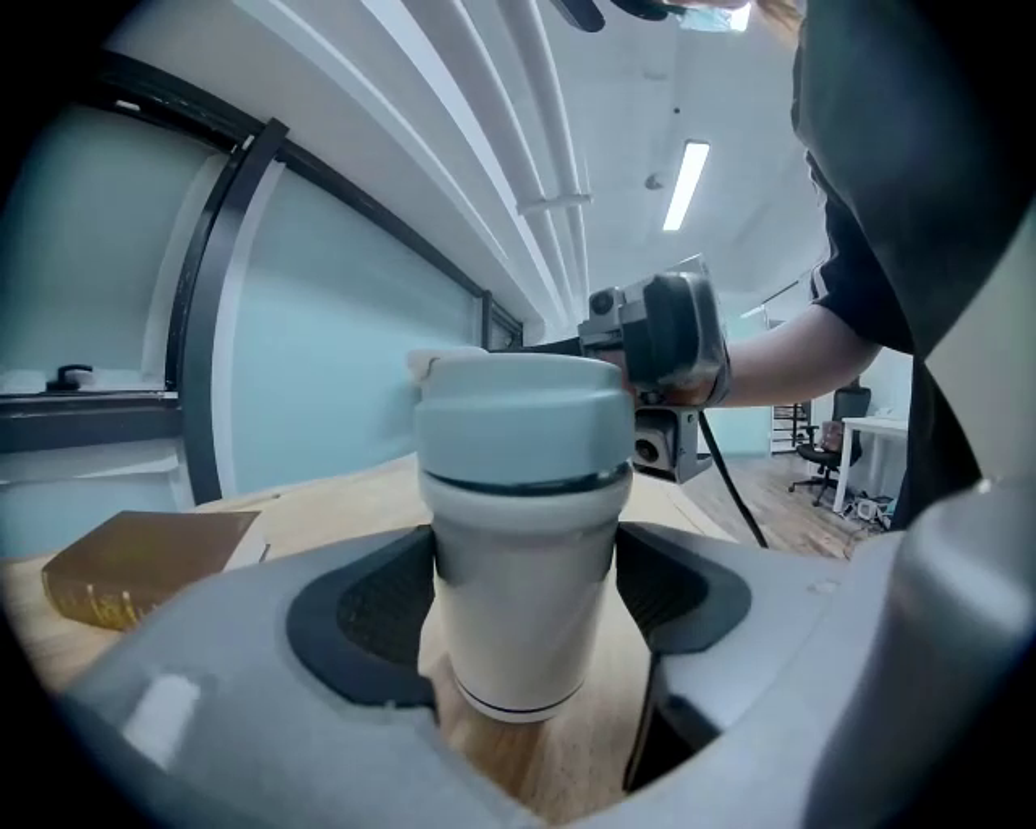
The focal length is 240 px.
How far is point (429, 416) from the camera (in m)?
0.07
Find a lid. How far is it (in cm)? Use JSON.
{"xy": [497, 418], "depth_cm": 6.0}
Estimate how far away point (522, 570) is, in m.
0.07
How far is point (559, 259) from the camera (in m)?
1.73
